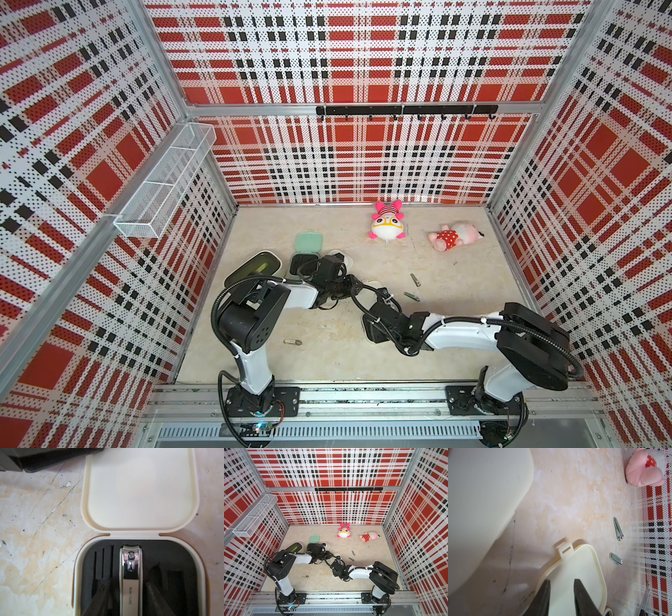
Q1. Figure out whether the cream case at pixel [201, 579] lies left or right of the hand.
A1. right

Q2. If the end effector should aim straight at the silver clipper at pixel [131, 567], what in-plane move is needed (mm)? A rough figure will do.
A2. 5 mm to the right and 21 mm up, roughly.

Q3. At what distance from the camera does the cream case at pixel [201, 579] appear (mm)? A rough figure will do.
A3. Somewhere near 97 mm.

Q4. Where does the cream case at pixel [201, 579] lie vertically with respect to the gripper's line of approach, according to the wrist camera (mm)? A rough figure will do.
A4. Moving 9 mm up aligns it.

